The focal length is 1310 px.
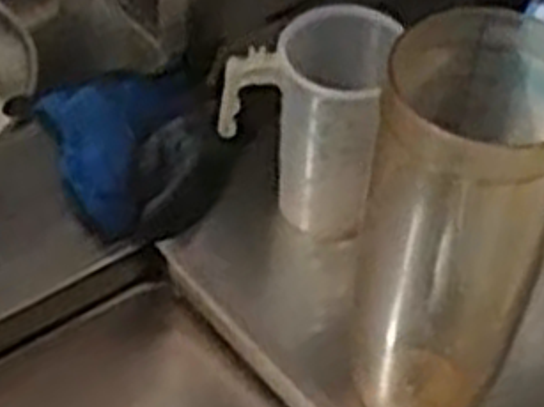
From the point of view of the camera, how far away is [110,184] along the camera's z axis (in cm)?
80.8

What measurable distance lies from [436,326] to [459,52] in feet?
0.45

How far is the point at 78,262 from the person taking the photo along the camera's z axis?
2.507ft

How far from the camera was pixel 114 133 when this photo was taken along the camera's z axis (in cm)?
83.0

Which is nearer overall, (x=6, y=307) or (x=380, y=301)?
(x=380, y=301)

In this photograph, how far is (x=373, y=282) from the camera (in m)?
0.64

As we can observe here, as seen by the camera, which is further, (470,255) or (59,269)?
(59,269)

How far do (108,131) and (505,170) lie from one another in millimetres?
349

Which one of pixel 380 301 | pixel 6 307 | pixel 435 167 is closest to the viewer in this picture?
pixel 435 167

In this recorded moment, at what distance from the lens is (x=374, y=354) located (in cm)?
66.3

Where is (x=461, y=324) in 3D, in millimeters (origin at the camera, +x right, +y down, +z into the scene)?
(93, 59, 639)

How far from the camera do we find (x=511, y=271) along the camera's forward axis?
615mm

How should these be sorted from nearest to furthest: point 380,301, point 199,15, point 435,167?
point 435,167 → point 380,301 → point 199,15

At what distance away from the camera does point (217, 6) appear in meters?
0.94

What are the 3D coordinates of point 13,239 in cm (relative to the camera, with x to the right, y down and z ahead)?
(-16.1, 2.3, 82.0)

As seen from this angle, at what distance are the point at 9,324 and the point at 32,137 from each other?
15.5cm

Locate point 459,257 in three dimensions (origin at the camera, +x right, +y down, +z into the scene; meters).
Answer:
(0.088, 0.025, 0.610)

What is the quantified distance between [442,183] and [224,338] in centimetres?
22.3

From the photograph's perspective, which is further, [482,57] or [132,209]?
[132,209]

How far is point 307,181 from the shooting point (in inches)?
30.75

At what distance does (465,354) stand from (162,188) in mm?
222

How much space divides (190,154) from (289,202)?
0.229 ft

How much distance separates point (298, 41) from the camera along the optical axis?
74.8cm
